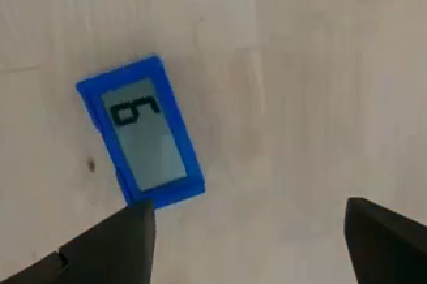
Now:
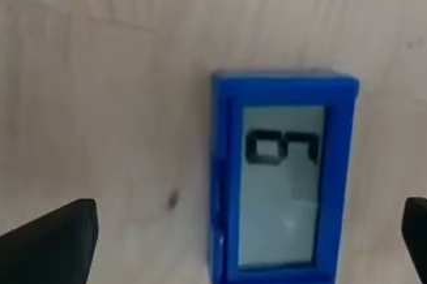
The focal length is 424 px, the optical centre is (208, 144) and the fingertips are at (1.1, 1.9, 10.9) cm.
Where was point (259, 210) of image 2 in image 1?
[137, 152]
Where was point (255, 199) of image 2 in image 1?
[133, 147]
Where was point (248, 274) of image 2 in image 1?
[148, 193]
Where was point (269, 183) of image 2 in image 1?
[136, 134]
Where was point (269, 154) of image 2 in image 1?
[128, 117]
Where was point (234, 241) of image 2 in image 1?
[130, 176]
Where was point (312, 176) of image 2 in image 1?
[161, 120]
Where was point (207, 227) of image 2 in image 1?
[115, 174]
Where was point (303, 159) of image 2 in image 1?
[150, 113]
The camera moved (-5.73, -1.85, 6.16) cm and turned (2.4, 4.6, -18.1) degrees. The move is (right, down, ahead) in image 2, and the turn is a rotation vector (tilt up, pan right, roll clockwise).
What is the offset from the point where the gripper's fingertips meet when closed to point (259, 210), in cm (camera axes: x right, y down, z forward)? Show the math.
Same point in image 1: (137, 152)
Lens distortion: small
With the camera's turn undone = (137, 152) rotated by (-2.4, -4.6, 18.1) degrees = (100, 142)
Shift in x = 100 − 259 = -159 px
Pixels from centre = 100 − 208 = -108 px
Depth = (focal length × move right − pixels from centre × move ahead) / shift = (424 × (-5.73) − (-108) × 6.16) / (-159) = (-2429.52 − (-665.28)) / (-159) = -1764.24 / (-159) = 11.1 cm
Right of the camera = (x − centre x) × depth / focal length = (259 − 208) × 11.1 / 424 = 1.3 cm
Down from the camera = (y − centre y) × depth / focal length = (210 − 144) × 11.1 / 424 = 1.7 cm
Offset = (right, down, depth) − fingertips = (1.3, 1.7, 11.1) − (1.1, 1.9, 10.9) = (0.2, -0.2, 0.2) cm
Is that point where the fingertips would close? yes
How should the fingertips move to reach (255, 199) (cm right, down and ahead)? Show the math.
Same point in image 1: (133, 147)
Lens distortion: small
With the camera's turn undone = (133, 147) rotated by (-2.4, -4.6, 18.1) degrees = (98, 135)
Shift in x = 98 − 255 = -157 px
Pixels from centre = 98 − 208 = -110 px
Depth = (focal length × move right − pixels from centre × move ahead) / shift = (424 × (-5.73) − (-110) × 6.16) / (-157) = (-2429.52 − (-677.6)) / (-157) = -1751.92 / (-157) = 11.2 cm
Right of the camera = (x − centre x) × depth / focal length = (255 − 208) × 11.2 / 424 = 1.2 cm
Down from the camera = (y − centre y) × depth / focal length = (199 − 144) × 11.2 / 424 = 1.5 cm
Offset = (right, down, depth) − fingertips = (1.2, 1.5, 11.2) − (1.1, 1.9, 10.9) = (0.1, -0.4, 0.3) cm
Is that point where the fingertips would close? yes
